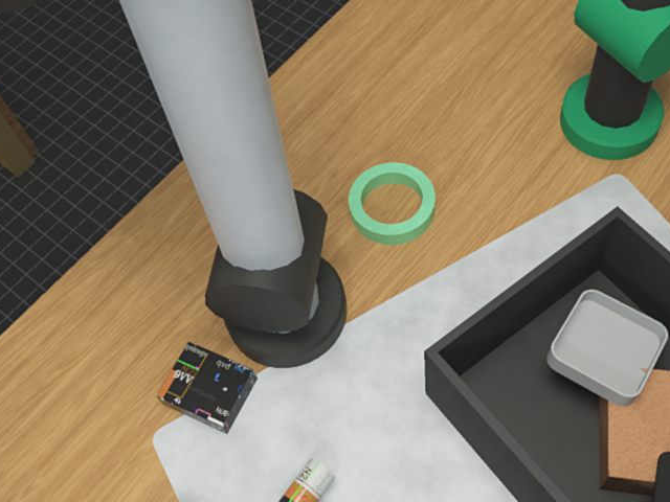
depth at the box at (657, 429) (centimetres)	80.2
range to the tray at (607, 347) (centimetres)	84.8
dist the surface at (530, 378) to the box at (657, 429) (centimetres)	14.4
